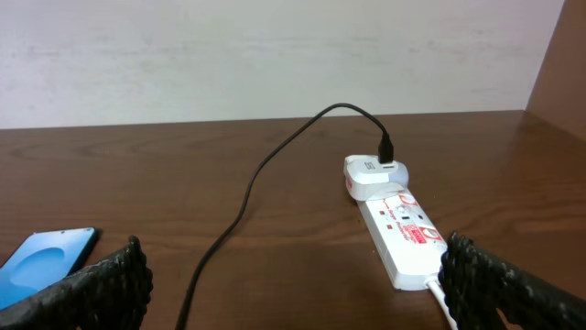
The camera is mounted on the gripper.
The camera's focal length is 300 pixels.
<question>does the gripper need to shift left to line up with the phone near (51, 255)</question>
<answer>Yes</answer>
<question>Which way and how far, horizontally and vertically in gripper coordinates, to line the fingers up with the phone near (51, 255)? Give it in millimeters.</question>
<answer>It's 249 mm to the left and 143 mm down.</answer>
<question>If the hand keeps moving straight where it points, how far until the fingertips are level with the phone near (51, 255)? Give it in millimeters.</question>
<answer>It's 166 mm.</answer>
